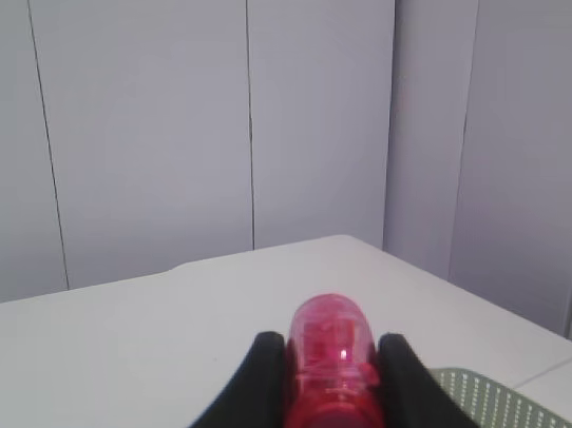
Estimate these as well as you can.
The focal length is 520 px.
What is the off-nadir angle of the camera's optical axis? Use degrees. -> 74
